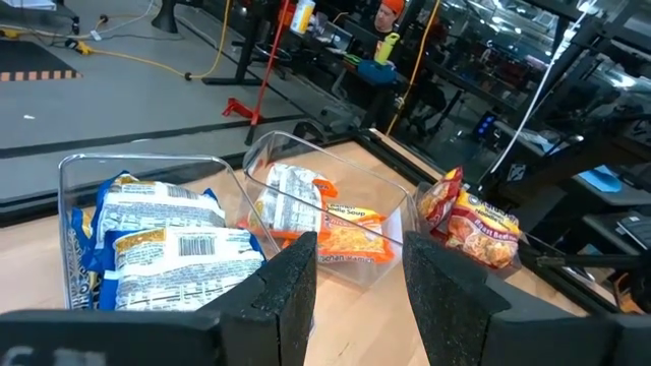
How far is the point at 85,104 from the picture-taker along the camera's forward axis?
1.90 m

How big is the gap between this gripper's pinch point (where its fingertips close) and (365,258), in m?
0.34

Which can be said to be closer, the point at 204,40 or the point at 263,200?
the point at 263,200

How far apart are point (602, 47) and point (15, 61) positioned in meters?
2.87

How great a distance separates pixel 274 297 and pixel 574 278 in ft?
2.89

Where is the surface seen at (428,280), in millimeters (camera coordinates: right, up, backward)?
(25, -24, -82)

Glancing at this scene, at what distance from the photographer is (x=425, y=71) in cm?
329.7

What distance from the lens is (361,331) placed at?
39.5 centimetres

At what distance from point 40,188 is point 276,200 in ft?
4.80

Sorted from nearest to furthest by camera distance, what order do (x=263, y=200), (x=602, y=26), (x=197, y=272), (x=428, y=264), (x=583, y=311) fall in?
1. (x=428, y=264)
2. (x=197, y=272)
3. (x=263, y=200)
4. (x=583, y=311)
5. (x=602, y=26)

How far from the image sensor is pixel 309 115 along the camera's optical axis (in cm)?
312.3

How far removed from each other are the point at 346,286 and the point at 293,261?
0.39m

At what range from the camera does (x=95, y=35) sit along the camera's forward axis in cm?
255.4

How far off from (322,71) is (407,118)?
3.359ft

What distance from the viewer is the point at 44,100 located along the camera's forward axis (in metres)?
1.77

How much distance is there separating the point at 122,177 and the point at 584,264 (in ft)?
2.66

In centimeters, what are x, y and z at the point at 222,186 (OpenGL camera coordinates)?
(-13.1, -0.1, -40.4)

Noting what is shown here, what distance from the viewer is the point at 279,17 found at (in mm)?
2237

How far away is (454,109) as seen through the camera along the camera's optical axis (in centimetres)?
331.7

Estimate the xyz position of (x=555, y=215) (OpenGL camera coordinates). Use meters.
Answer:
(0.740, -0.095, -1.063)

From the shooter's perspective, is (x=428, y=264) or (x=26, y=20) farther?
(x=26, y=20)

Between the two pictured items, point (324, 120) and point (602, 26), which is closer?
point (602, 26)

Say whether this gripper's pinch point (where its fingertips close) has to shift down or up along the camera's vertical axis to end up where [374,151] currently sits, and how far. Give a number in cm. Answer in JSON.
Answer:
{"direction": "up", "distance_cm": 10.7}

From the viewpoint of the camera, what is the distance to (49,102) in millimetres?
1771

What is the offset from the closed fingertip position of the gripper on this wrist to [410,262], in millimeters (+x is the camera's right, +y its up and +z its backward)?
(13, -3, 15)

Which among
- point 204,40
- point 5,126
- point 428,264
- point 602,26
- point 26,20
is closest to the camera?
point 428,264

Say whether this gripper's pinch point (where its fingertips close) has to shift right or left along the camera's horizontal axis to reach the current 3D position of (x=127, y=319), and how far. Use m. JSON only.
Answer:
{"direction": "left", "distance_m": 0.032}
